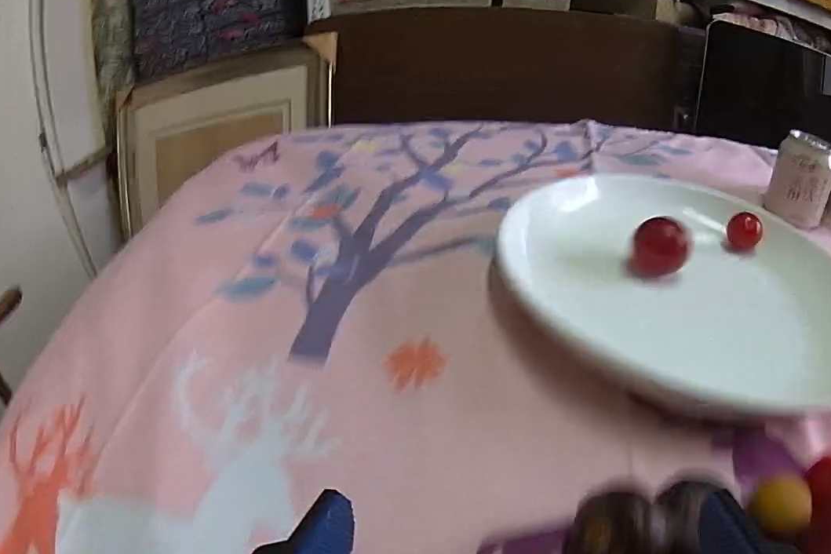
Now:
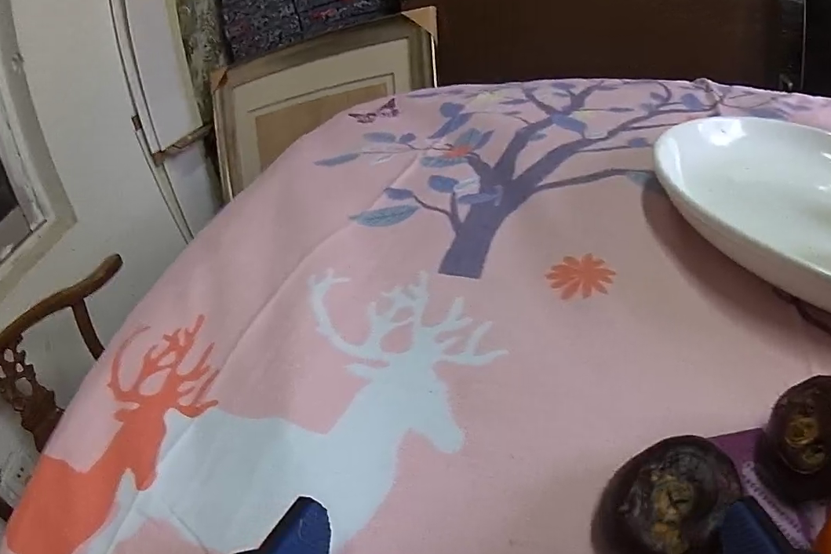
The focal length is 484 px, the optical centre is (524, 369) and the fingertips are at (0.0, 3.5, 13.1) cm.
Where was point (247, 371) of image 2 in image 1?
[124, 456]
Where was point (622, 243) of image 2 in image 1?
[458, 328]
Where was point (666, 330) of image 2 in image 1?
[489, 424]
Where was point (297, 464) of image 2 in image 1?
[165, 552]
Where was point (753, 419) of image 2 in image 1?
[562, 519]
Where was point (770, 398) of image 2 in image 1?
[577, 501]
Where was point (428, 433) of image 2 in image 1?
[272, 525]
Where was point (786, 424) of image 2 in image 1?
[584, 532]
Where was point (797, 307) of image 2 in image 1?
[626, 392]
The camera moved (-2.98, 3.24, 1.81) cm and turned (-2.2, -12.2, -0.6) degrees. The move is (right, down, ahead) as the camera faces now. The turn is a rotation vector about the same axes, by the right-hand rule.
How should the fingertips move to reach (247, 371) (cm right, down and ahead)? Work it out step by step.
Match in image 1: (124, 456)
Lens distortion: too large to triangulate
Depth by eye ≈ 18.8 cm
Right of the camera ≈ -12.2 cm
Down from the camera ≈ 0.1 cm
From the fingertips = (right, down, depth) - fingertips = (-12.2, 0.1, 18.8) - (0.0, 3.5, 13.1) = (-12.2, -3.4, 5.7) cm
Between the fingers? no
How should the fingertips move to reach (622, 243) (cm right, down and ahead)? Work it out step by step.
Match in image 1: (458, 328)
Lens distortion: too large to triangulate
Depth by eye ≈ 24.7 cm
Right of the camera ≈ 5.2 cm
Down from the camera ≈ -6.6 cm
From the fingertips = (right, down, depth) - fingertips = (5.2, -6.6, 24.7) - (0.0, 3.5, 13.1) = (5.2, -10.1, 11.6) cm
Between the fingers? no
